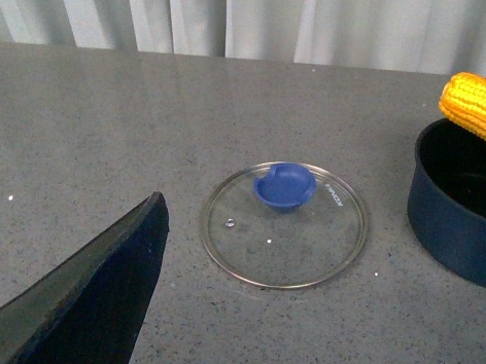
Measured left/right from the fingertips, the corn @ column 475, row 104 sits 16 centimeters right.
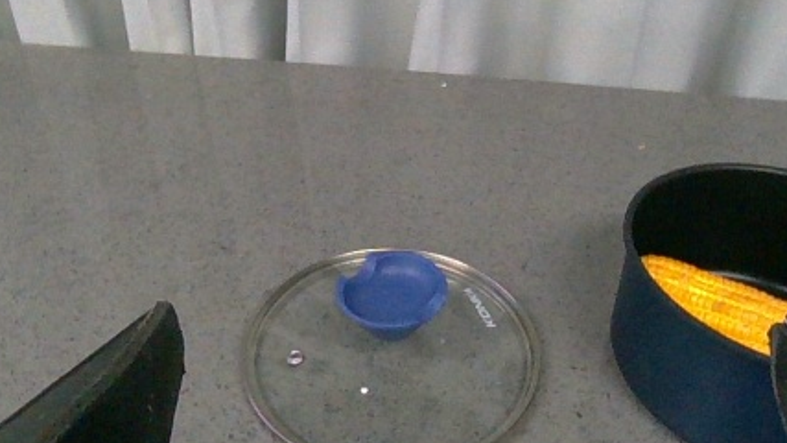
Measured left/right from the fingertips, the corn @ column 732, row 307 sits 18 centimeters right.
